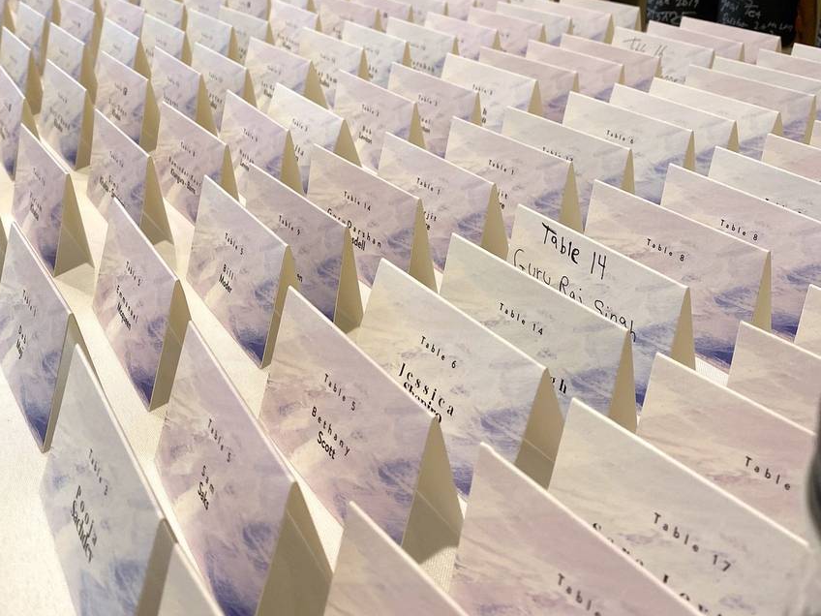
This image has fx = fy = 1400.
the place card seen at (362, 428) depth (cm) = 46.8
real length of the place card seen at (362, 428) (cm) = 9.3
